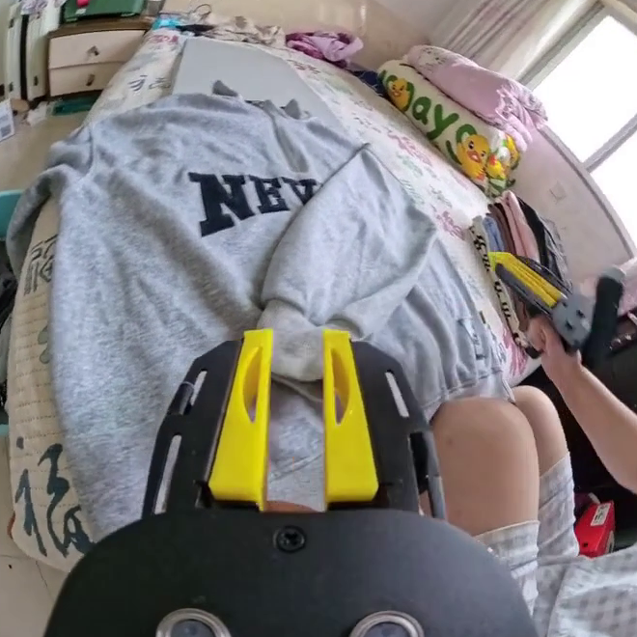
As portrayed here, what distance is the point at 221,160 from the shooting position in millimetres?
352

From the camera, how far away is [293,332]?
0.804 feet

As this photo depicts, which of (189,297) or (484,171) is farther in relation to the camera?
(484,171)

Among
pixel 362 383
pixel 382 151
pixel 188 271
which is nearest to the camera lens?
pixel 362 383

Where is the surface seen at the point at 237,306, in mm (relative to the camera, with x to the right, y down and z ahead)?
(-76, -12, 250)

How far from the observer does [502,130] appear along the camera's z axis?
97.9cm

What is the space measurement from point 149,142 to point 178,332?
34.0 centimetres

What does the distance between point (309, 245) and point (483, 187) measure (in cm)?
148.5

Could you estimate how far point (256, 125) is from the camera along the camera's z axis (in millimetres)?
425

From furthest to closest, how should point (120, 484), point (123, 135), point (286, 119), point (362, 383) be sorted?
point (286, 119) → point (123, 135) → point (120, 484) → point (362, 383)

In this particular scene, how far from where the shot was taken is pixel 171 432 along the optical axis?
6.9cm

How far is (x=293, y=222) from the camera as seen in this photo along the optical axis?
0.349 meters

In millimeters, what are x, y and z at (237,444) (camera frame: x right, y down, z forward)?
(-22, 35, 69)

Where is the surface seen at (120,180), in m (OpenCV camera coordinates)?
(-0.250, -0.181, 0.262)

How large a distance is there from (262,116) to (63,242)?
43.3 cm

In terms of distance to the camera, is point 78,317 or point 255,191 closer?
point 78,317

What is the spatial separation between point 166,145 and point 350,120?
67.9 cm

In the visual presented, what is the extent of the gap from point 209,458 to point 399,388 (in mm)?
64

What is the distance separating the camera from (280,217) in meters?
0.345

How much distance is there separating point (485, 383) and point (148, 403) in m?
0.476

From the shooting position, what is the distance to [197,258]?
0.828ft

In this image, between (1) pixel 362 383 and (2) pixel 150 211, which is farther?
(2) pixel 150 211

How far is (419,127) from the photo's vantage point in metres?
1.243
